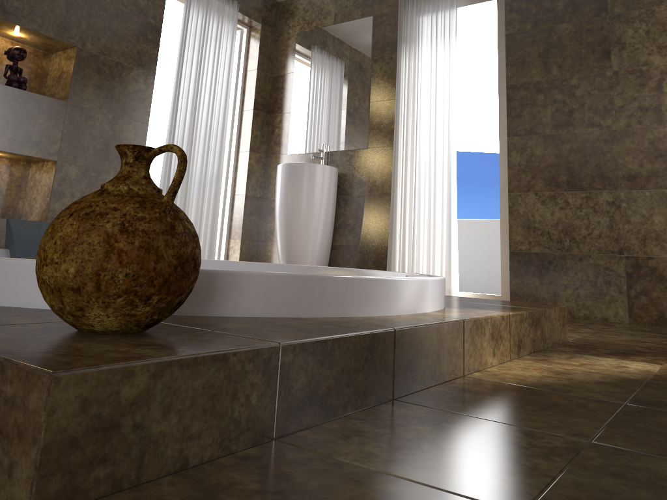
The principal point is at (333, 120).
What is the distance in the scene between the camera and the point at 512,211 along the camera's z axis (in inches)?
138

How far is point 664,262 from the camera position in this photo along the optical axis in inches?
117

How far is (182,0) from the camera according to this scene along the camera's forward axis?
454 cm

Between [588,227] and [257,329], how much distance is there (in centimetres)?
282

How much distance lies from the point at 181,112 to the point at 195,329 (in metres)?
3.33

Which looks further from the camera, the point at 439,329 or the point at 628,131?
the point at 628,131

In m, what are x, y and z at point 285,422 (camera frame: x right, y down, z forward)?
(-0.07, 0.42, 0.79)

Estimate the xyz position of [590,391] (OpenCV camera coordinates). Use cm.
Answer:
(55, 58, 120)

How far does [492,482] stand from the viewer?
0.65 m

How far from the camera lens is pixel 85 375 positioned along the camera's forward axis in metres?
0.55

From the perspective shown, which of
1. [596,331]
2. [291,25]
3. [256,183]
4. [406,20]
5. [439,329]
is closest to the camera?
[439,329]

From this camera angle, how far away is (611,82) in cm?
334

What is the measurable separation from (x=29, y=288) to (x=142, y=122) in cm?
287

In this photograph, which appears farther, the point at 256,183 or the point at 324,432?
the point at 256,183

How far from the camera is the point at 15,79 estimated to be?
317cm

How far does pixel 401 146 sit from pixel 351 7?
131 cm

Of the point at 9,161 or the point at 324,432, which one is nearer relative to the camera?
the point at 324,432

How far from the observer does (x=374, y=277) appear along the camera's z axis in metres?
1.29

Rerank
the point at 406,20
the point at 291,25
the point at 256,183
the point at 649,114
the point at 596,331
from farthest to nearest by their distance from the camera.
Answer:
the point at 291,25 > the point at 256,183 > the point at 406,20 > the point at 649,114 > the point at 596,331

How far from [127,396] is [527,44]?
11.6 ft

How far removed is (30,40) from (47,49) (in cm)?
15

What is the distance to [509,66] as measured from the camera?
12.2ft

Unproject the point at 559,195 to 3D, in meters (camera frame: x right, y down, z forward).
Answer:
(1.35, 0.45, 3.36)
